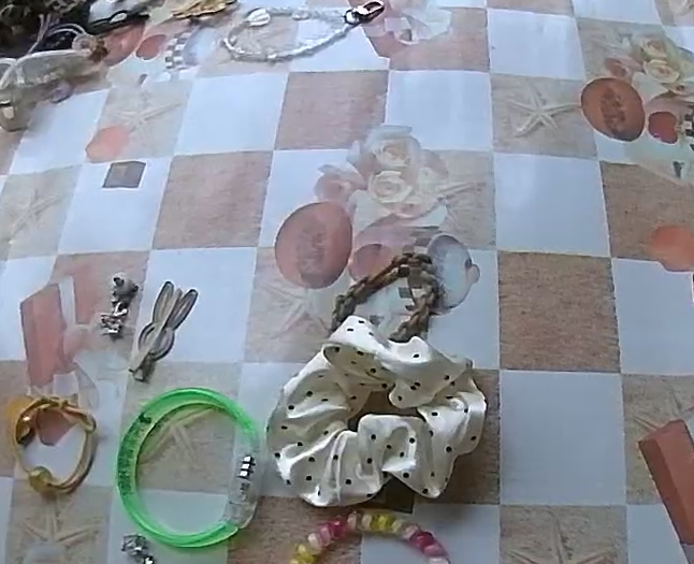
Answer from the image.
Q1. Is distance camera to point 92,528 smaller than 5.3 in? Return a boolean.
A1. False

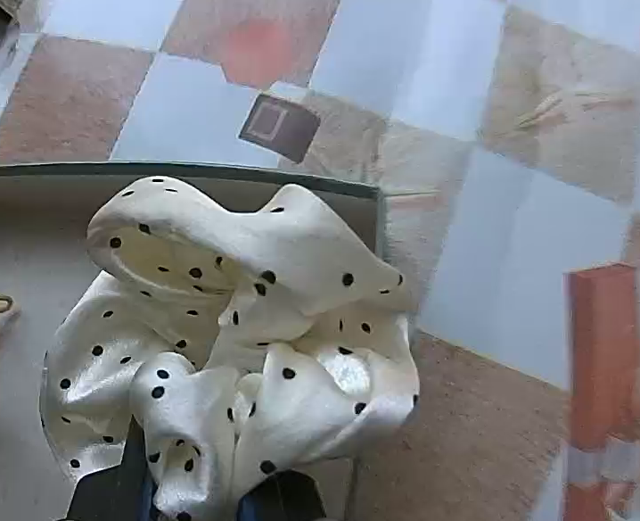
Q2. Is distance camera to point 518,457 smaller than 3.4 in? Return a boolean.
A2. False

